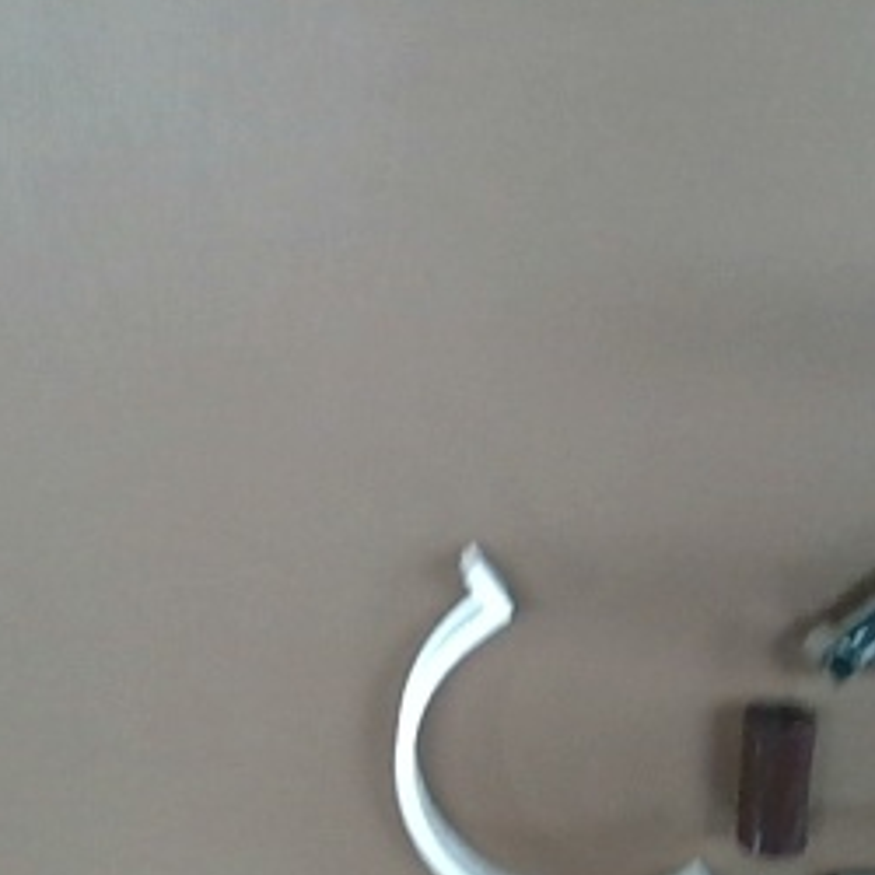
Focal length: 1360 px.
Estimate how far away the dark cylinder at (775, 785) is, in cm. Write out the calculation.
True size: about 6.5 cm
Opposite edges: (771, 856), (780, 703)
Apparent size = sqrt((780 - 771)^2 + (856 - 703)^2) = 153 px
Depth = focal length * true size / apparent size = 1360 * 6.5 / 153 = 57.8 cm
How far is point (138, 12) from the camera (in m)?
0.498
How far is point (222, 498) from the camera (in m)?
0.551
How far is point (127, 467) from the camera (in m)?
0.548
